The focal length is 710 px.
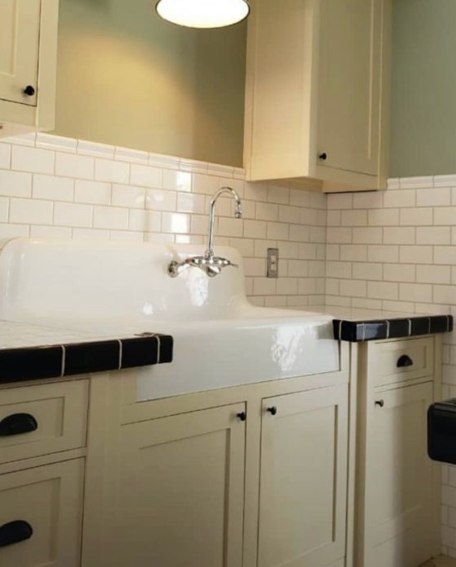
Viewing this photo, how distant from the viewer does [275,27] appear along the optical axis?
286 cm

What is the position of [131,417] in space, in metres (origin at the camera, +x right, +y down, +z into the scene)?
(-0.23, 0.32, 1.68)

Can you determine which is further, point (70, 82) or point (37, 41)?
point (70, 82)

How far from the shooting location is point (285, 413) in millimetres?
2165

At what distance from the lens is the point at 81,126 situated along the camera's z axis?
232 centimetres

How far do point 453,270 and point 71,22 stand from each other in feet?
5.87

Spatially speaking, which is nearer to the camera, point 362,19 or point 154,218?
point 154,218

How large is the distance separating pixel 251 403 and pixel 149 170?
97 cm

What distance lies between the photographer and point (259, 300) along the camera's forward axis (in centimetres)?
300

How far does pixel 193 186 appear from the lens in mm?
2709

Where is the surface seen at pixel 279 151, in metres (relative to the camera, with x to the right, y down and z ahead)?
(0.21, -0.53, 2.84)

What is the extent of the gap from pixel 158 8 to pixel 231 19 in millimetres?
258

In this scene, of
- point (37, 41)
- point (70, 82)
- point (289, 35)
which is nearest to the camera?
point (37, 41)

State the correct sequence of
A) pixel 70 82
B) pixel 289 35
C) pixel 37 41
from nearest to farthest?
pixel 37 41 < pixel 70 82 < pixel 289 35

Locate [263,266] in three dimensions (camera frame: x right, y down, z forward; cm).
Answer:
(15, -7, 302)

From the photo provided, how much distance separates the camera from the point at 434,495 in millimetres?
2918

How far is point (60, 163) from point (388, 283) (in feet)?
5.23

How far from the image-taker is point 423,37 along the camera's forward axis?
3.08 metres

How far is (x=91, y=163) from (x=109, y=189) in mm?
114

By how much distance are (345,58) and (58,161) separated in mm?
1364

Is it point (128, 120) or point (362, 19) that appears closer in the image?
point (128, 120)

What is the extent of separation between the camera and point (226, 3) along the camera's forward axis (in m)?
2.32

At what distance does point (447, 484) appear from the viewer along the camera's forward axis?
2.97 m
